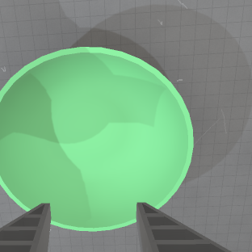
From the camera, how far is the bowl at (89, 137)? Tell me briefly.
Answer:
Depth: 236 millimeters.
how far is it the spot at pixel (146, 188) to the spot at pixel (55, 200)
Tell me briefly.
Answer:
Roughly 65 millimeters.
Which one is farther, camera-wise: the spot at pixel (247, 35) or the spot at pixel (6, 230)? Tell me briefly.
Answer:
The spot at pixel (247, 35), I'd say.
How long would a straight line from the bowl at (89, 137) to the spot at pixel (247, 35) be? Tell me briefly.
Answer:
Roughly 119 millimeters in a straight line.
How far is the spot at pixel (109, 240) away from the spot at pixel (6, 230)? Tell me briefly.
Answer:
About 177 millimeters apart.
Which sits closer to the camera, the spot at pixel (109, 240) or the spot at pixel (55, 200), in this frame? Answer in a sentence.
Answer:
The spot at pixel (55, 200) is nearer.
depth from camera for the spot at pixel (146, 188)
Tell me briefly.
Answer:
Close to 235 millimeters.
